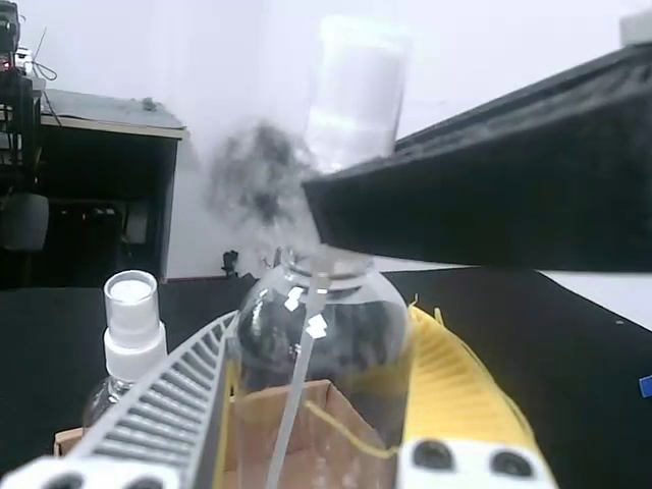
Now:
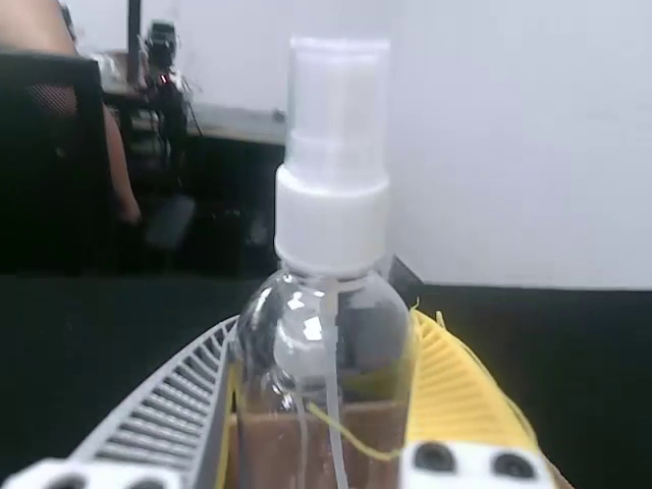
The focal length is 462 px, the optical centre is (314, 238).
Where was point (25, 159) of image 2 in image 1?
out of view
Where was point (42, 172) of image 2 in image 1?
out of view
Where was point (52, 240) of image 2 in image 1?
out of view
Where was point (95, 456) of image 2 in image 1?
on the gripper
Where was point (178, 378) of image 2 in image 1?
on the gripper
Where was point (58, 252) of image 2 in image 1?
out of view
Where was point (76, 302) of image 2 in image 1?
out of view
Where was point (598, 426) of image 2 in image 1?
hidden
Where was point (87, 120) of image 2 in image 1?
out of view
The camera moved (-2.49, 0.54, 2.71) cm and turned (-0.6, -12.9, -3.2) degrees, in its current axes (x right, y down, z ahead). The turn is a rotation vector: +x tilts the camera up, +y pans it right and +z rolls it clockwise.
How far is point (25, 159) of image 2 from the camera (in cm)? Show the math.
Same point in image 1: out of view, so can't triangulate
Depth ≈ 51.9 cm
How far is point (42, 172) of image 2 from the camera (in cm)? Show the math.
Same point in image 1: out of view, so can't triangulate
Depth ≈ 52.9 cm
